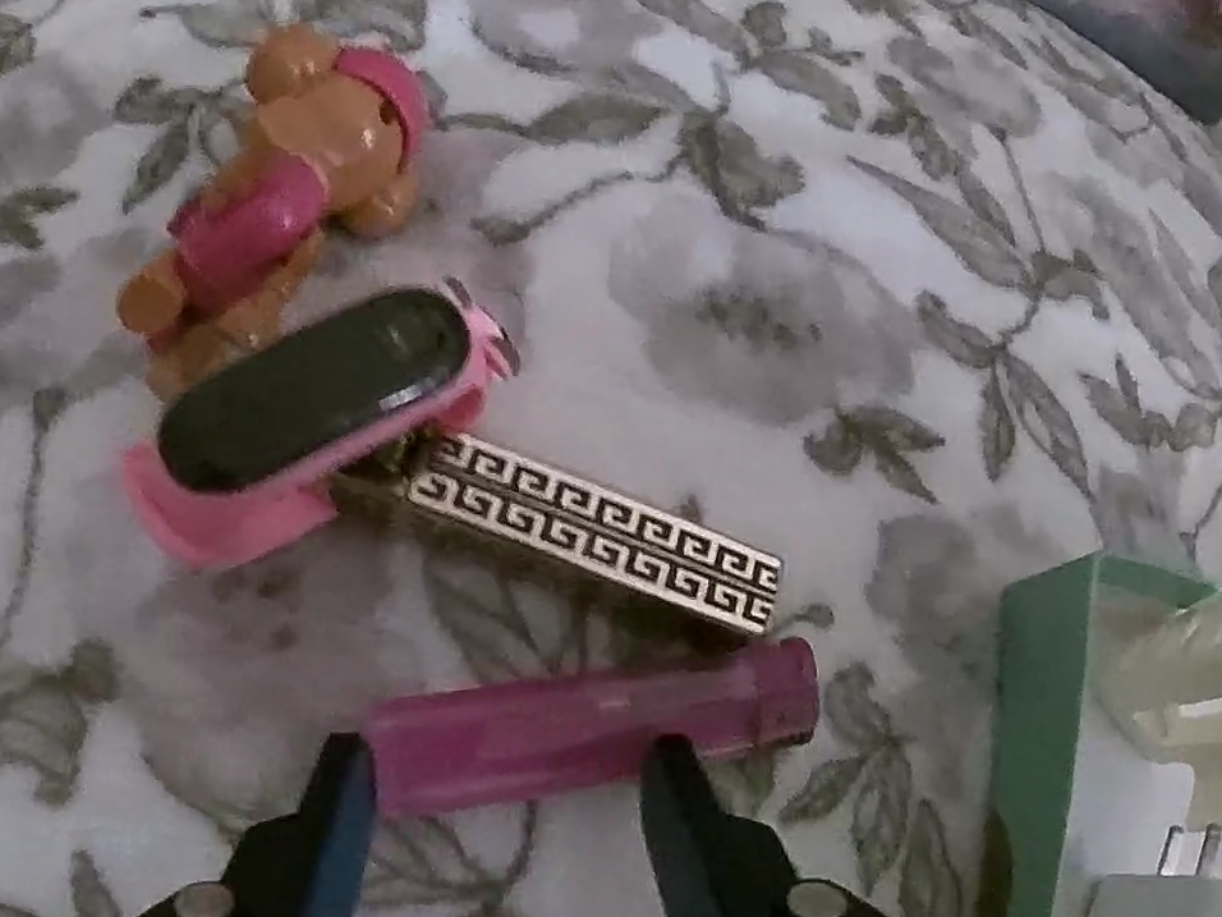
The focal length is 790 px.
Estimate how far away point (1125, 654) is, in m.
0.147
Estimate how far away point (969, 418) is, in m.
0.169
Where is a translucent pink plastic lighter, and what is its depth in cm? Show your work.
Location: (520, 739)
Edge pixels: (585, 675), (602, 783)
Size in the image = √((602 - 585)² + (783 - 675)²) = 109 px
True size ≈ 1.9 cm
Distance = focal length × true size / size in the image = 790 × 1.9 / 109 = 13.8 cm
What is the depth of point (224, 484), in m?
0.097
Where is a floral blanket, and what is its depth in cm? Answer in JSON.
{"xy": [848, 266], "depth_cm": 17.5}
